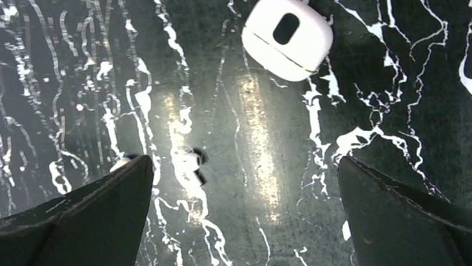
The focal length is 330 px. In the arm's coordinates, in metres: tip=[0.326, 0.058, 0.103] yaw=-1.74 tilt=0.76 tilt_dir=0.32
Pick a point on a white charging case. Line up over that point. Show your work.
White charging case: at (286, 36)
Spot straight below the gripper: (296, 121)
Error right in the picture ~ -0.001 m
Error up in the picture ~ 0.057 m
Picture right, in the arm's axes = (cos(yaw), sin(yaw)) = (cos(-1.74), sin(-1.74)) = (-0.168, -0.986)
Picture up, in the arm's axes = (-sin(yaw), cos(yaw)) = (0.986, -0.168)
Move = error right * picture right + error up * picture up = -0.001 * (-0.168, -0.986) + 0.057 * (0.986, -0.168) = (0.056, -0.009) m
Goal = tip + move = (0.326, 0.058) + (0.056, -0.009) = (0.382, 0.049) m
Length of the move = sqrt(0.056**2 + (-0.009)**2) = 0.057 m
Lined up already (within 0.02 m)? 0.057 >= 0.02, so no
